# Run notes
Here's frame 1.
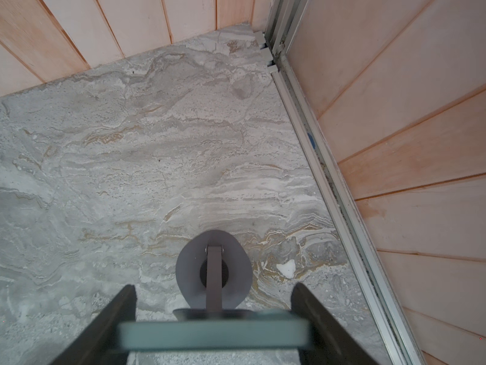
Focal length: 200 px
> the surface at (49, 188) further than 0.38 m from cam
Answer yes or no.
No.
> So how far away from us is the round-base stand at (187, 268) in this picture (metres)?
0.227 m.
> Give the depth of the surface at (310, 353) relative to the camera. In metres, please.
0.080 m.
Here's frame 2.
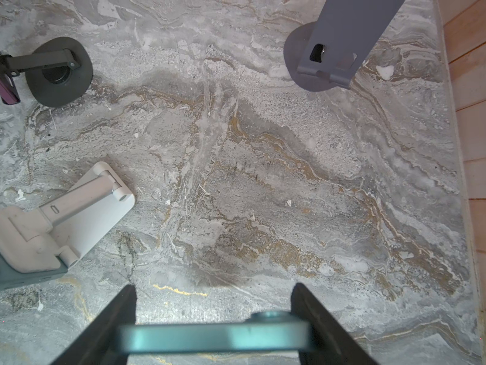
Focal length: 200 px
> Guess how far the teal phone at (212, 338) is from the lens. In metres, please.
0.063 m.
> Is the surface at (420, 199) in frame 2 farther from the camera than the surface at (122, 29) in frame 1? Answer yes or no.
Yes.
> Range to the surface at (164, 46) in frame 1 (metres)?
0.274 m.
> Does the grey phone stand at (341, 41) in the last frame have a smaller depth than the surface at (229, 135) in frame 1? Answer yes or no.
Yes.
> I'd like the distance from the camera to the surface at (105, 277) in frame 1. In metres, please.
0.213 m.
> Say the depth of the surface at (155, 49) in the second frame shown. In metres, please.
0.242 m.
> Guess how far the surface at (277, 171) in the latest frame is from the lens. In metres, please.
0.251 m.
